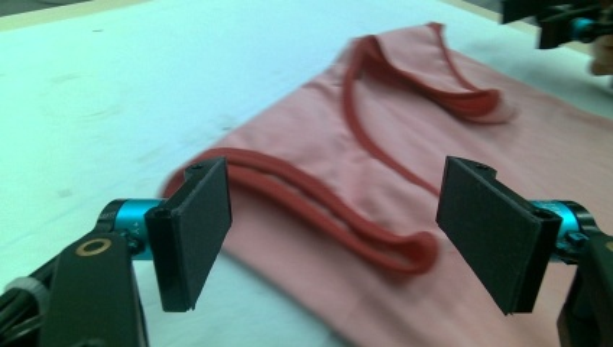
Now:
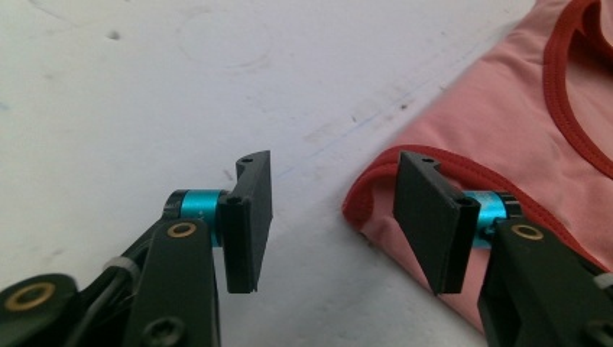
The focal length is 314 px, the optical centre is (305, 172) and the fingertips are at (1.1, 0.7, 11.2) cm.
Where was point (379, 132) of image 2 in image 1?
[199, 148]
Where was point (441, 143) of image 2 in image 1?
[239, 144]
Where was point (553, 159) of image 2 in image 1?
[332, 148]
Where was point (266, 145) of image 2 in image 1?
[102, 168]
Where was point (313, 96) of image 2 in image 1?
[151, 129]
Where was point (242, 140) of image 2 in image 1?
[81, 167]
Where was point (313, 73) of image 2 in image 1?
[155, 113]
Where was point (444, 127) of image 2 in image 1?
[245, 134]
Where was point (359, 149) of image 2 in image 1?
[179, 162]
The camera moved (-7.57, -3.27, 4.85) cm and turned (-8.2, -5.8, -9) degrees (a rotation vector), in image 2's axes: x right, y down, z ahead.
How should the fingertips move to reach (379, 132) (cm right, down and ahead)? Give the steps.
Match in image 1: (199, 148)
Lens distortion: small
Corrected for the turn = (199, 148) rotated by (8.2, 5.8, 9) degrees = (240, 90)
Shift in x = 240 - 379 = -139 px
Pixels from centre = 240 - 305 = -65 px
Depth = (focal length * move right - pixels from centre * move ahead) / shift = (314 * (-7.57) - (-65) * 4.85) / (-139) = (-2376.98 - (-315.25)) / (-139) = -2061.73 / (-139) = 14.8 cm
Right of the camera = (x - centre x) * depth / focal length = (379 - 305) * 14.8 / 314 = 3.5 cm
Down from the camera = (y - centre y) * depth / focal length = (132 - 172) * 14.8 / 314 = -1.9 cm
Offset = (right, down, depth) - fingertips = (3.5, -1.9, 14.8) - (1.1, 0.7, 11.2) = (2.4, -2.6, 3.6) cm
If I closed now, would that point be between the fingertips? no
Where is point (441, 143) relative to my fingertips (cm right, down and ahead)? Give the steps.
Match in image 1: (239, 144)
Lens distortion: small
Corrected for the turn = (239, 144) rotated by (8.2, 5.8, 9) degrees = (279, 91)
Shift in x = 279 - 441 = -162 px
Pixels from centre = 279 - 305 = -26 px
Depth = (focal length * move right - pixels from centre * move ahead) / shift = (314 * (-7.57) - (-26) * 4.85) / (-162) = (-2376.98 - (-126.1)) / (-162) = -2250.88 / (-162) = 13.9 cm
Right of the camera = (x - centre x) * depth / focal length = (441 - 305) * 13.9 / 314 = 6.0 cm
Down from the camera = (y - centre y) * depth / focal length = (143 - 172) * 13.9 / 314 = -1.3 cm
Offset = (right, down, depth) - fingertips = (6.0, -1.3, 13.9) - (1.1, 0.7, 11.2) = (4.9, -2.0, 2.7) cm
If I closed now, would that point be between the fingertips? no
